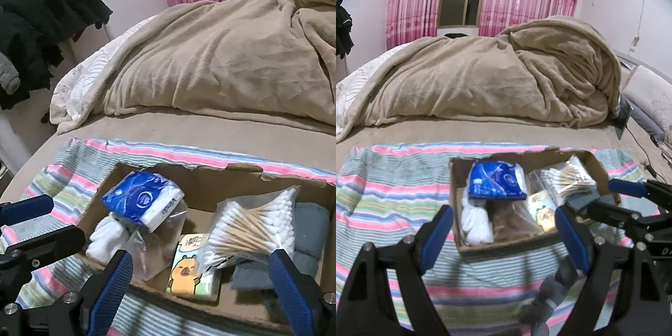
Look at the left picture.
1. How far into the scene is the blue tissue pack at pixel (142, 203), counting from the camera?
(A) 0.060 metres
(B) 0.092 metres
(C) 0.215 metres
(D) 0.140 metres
C
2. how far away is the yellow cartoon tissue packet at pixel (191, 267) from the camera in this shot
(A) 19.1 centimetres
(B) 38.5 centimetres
A
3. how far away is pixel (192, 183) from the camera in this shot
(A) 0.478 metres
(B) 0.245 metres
B
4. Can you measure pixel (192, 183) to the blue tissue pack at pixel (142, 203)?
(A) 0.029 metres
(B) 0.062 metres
B
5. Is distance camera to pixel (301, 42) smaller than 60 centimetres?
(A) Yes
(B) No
A
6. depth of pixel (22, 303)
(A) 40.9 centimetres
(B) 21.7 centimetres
B
